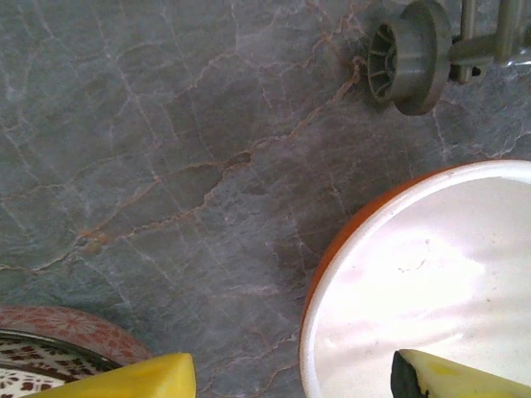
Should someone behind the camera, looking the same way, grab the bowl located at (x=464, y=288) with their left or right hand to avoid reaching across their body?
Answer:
Right.
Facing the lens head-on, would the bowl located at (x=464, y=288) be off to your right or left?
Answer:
Left.
